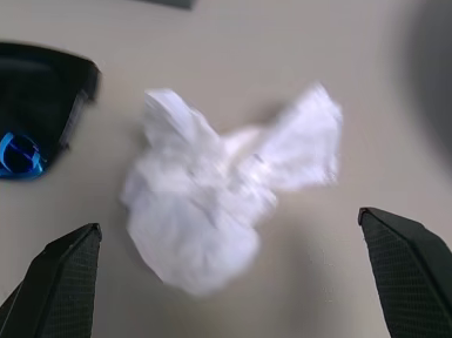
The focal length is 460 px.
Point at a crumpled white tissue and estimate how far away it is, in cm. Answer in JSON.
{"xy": [218, 187], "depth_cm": 15.9}
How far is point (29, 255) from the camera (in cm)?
16.8
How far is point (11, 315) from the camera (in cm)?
8.7
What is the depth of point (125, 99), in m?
0.199
